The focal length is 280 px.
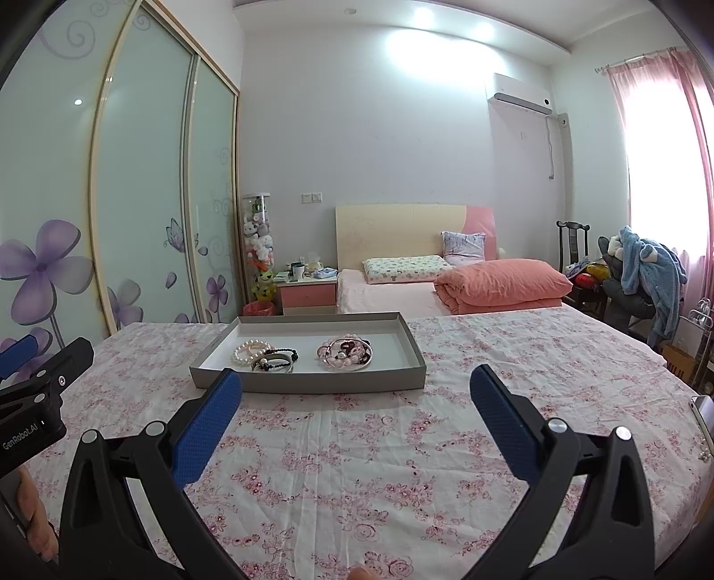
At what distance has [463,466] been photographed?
205mm

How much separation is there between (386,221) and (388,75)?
146.3 cm

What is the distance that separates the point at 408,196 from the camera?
2.321m

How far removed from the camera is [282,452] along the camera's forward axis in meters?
0.235

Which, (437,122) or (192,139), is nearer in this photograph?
(192,139)

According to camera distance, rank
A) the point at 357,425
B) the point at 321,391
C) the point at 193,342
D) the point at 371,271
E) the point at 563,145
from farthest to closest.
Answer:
the point at 563,145
the point at 371,271
the point at 193,342
the point at 321,391
the point at 357,425

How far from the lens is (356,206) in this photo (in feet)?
7.411

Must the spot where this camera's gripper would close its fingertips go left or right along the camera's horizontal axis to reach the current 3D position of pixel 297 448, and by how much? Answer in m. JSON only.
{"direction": "left", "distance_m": 0.061}

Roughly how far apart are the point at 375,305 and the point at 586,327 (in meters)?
1.172

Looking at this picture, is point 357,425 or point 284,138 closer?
point 357,425

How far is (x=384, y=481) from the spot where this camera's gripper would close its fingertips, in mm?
153

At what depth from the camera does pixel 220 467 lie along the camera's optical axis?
0.671 feet

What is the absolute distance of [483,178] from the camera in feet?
7.560

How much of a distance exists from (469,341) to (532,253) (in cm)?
271.7

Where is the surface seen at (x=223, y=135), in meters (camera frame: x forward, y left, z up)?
(1.811, 1.096, 1.266)

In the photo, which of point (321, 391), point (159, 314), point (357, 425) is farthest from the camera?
point (159, 314)

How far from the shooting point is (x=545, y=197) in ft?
7.796

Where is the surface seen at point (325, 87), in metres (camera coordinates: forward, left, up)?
(2.010, 0.282, 1.855)

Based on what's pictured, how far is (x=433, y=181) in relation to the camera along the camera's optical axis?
2296 millimetres

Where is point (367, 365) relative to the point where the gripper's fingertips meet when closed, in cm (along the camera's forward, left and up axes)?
(26.8, -1.4, -7.4)

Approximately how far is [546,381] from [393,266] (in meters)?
1.794

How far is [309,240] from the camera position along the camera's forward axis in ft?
7.771

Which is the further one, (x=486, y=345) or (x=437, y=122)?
(x=437, y=122)

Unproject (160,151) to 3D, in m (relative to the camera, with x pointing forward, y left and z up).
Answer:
(1.068, 1.062, 0.754)

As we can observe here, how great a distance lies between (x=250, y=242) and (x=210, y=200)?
1.707 ft

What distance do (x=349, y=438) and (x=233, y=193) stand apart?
2.384 metres

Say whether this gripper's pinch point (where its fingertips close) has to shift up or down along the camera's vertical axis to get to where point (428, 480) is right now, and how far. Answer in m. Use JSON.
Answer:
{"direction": "down", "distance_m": 0.133}
